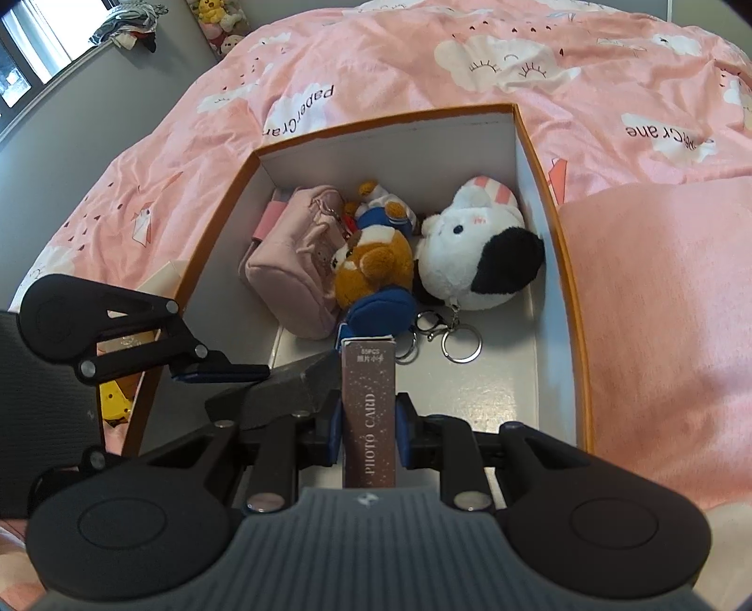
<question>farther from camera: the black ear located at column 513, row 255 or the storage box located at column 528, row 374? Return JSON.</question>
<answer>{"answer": "storage box"}</answer>
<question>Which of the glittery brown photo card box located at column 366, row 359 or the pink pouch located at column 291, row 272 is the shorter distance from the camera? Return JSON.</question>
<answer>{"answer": "glittery brown photo card box"}</answer>
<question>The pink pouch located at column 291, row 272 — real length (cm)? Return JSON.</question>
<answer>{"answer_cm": 10.8}</answer>
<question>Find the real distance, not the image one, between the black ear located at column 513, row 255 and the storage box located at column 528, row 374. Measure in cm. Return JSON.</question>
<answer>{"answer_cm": 8.5}</answer>
